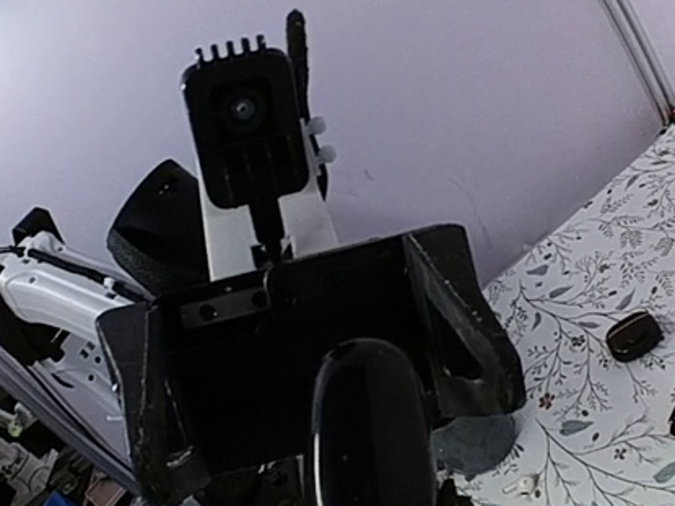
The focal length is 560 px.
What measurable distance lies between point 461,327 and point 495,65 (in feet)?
2.047

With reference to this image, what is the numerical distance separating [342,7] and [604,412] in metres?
0.539

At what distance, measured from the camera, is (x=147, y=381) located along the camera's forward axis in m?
0.138

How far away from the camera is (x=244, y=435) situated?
19.0cm

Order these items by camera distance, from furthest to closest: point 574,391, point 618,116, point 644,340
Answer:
point 618,116 > point 574,391 > point 644,340

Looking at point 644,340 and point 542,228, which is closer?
point 644,340

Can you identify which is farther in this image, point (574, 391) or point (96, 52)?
point (96, 52)

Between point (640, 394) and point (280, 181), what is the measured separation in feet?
1.325

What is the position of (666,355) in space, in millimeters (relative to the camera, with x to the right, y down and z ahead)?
(299, 96, 441)

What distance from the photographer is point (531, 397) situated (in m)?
0.524

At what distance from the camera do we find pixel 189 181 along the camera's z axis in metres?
0.272

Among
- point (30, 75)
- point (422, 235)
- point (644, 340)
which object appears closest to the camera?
point (422, 235)

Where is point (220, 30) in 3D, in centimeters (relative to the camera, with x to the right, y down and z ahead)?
(-14.4, -26.7, 62.5)

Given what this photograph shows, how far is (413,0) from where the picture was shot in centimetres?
64.7

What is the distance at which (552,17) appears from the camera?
26.69 inches

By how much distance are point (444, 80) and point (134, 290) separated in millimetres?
500

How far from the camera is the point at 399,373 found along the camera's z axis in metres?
0.095

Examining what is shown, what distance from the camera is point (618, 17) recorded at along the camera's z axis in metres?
0.679

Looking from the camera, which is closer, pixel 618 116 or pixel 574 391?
pixel 574 391

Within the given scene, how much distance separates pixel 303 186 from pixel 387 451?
126mm

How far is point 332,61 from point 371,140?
113 mm

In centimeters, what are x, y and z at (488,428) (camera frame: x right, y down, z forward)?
(13.4, 15.9, 47.0)

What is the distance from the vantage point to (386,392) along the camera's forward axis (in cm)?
9.2
